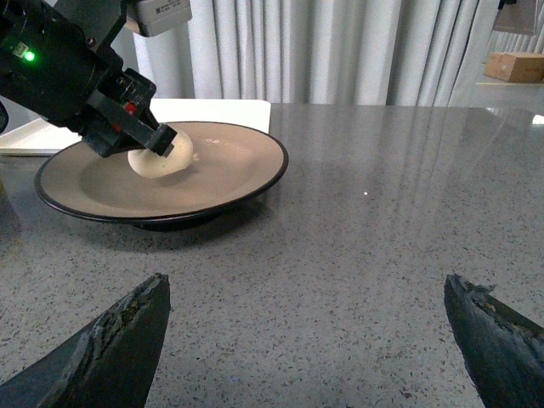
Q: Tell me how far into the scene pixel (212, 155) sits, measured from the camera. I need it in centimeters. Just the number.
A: 38.1
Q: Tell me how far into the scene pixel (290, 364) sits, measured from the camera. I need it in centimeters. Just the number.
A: 18.4
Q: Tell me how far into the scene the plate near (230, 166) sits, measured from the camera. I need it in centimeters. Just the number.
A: 36.2
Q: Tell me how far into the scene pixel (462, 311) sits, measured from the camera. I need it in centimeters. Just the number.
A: 9.1
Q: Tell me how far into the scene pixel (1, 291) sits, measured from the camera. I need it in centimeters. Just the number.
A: 23.1
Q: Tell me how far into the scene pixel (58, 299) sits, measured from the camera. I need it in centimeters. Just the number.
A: 22.4
